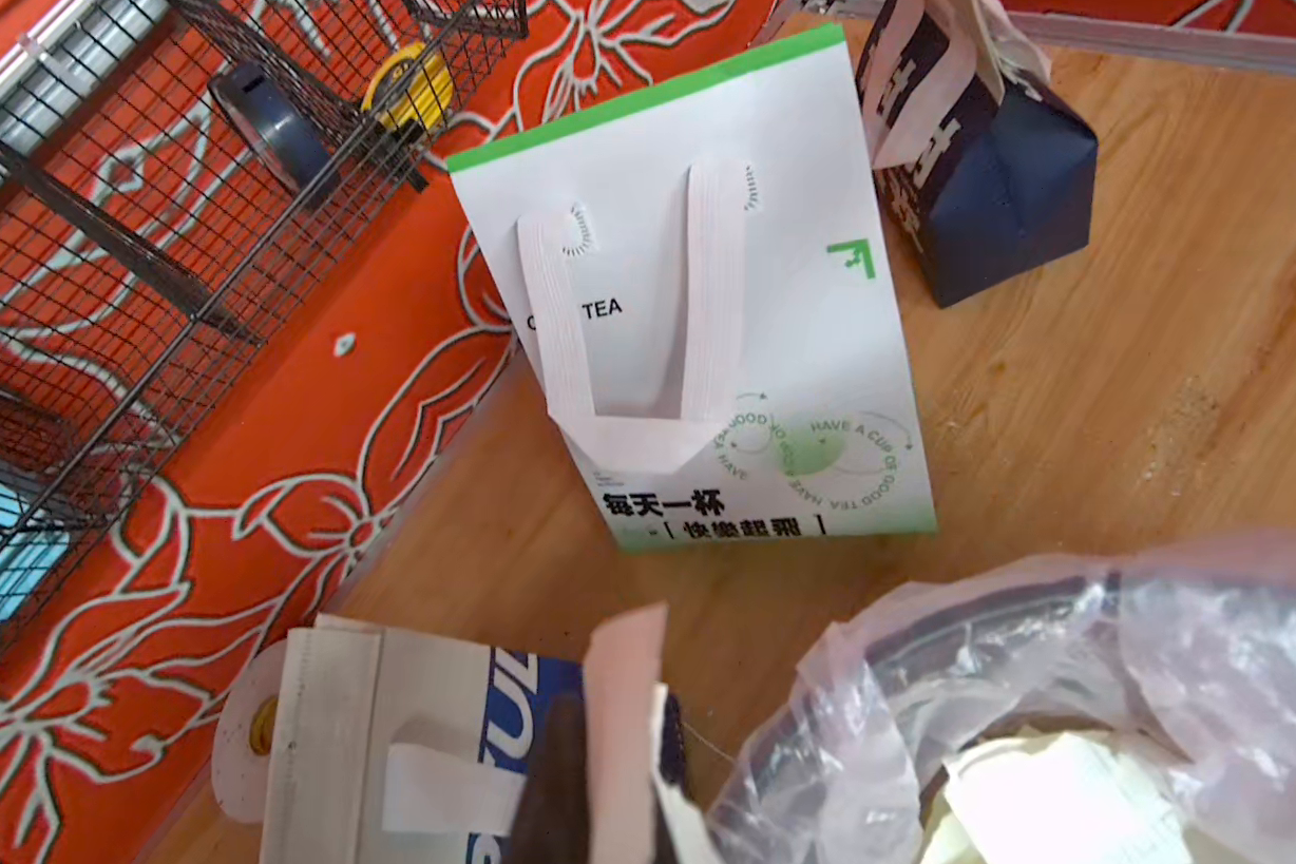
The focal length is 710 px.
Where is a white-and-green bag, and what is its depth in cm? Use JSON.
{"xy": [673, 219], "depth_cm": 33.9}
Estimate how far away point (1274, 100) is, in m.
0.461
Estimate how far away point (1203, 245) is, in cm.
43.7
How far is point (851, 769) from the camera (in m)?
0.171
